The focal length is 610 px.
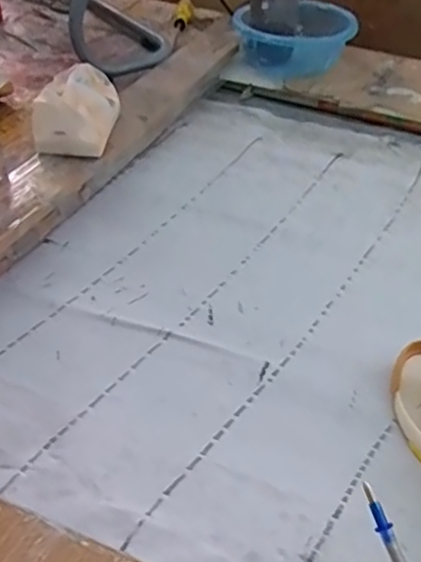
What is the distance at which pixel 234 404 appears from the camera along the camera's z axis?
1.964ft

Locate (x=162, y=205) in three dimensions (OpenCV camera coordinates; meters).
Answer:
(-0.067, -0.101, 0.871)

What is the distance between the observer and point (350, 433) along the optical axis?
22.53 inches

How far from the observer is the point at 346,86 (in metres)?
1.13

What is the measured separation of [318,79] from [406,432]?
77.3cm

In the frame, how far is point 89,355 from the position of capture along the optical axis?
0.65 m

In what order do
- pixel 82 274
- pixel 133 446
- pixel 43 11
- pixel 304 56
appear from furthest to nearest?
pixel 43 11
pixel 304 56
pixel 82 274
pixel 133 446

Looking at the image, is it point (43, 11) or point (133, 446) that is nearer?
point (133, 446)

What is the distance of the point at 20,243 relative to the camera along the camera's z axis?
74.8cm

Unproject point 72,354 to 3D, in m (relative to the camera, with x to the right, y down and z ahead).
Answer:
(-0.148, 0.081, 0.652)

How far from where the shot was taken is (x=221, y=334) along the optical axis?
0.68 m

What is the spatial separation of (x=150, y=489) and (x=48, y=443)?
109 mm

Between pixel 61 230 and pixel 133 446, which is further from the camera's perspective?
pixel 61 230

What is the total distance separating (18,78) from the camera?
112.4 centimetres

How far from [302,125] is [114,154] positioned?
1.168 ft

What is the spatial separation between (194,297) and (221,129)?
435mm

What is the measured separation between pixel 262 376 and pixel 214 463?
0.387 ft

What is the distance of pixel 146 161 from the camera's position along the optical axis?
0.97 meters

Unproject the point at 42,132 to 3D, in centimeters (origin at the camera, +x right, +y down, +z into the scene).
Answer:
(-22.3, -19.2, 83.7)

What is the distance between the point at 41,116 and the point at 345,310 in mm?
462

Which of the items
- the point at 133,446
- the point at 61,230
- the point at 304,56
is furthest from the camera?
the point at 304,56

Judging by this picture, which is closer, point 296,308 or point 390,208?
point 296,308

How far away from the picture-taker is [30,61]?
1.13m
